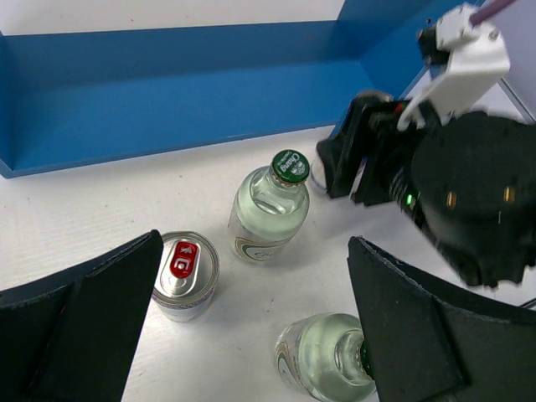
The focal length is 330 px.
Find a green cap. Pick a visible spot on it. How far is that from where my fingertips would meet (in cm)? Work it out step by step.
Where the fingertips would meet: pixel (253, 242), depth ≈ 14.9 cm
Green cap: pixel (291, 167), depth ≈ 22.8 cm
Forward = object depth - fingertip depth = 22.8 - 14.9 = 7.9 cm
Right of the fingertips ≈ 2.3 cm
Down from the fingertips ≈ -4.2 cm
Distance = √(forward² + right² + down²) = √(7.9² + 2.3² + (-4.2)²) = 9.2 cm
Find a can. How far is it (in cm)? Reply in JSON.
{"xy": [188, 271], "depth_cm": 21.9}
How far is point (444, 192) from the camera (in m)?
0.153
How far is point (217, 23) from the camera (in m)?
0.505
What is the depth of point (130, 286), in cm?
11.6
